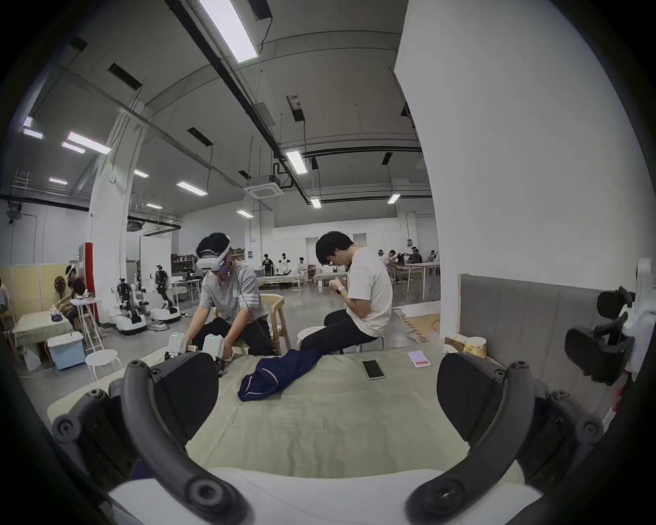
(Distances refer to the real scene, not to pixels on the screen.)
Please estimate how far point (x=355, y=403) lies from point (x=300, y=431).
Answer:
0.23 m
Do you think point (x=355, y=403) or point (x=176, y=173) is closer to the camera?
Answer:
point (x=355, y=403)
What's the depth of point (x=327, y=263) in this frame?
Answer:
1.33 m
Tell me the distance from the viewpoint to point (x=371, y=216).
Answer:
8.77 m
depth from camera for point (x=385, y=226)
Answer:
8.65 m
between point (x=318, y=170) and point (x=300, y=431) which is further from camera
Answer:
point (x=318, y=170)
